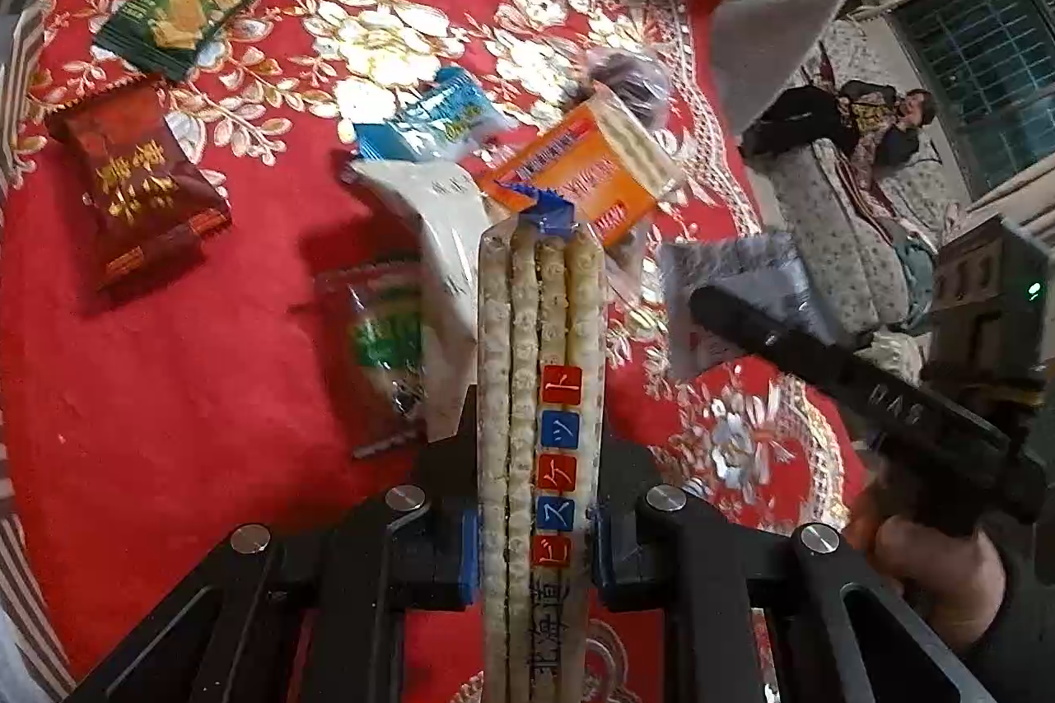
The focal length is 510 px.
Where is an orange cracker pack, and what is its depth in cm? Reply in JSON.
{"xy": [587, 166], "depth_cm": 21.9}
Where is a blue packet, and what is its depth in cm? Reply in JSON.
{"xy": [431, 117], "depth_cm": 20.3}
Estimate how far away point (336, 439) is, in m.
0.164
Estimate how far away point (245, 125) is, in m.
0.174
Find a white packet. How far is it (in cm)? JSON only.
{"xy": [447, 232], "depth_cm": 15.8}
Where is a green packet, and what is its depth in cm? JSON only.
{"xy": [192, 2], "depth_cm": 15.9}
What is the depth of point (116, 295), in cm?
12.9
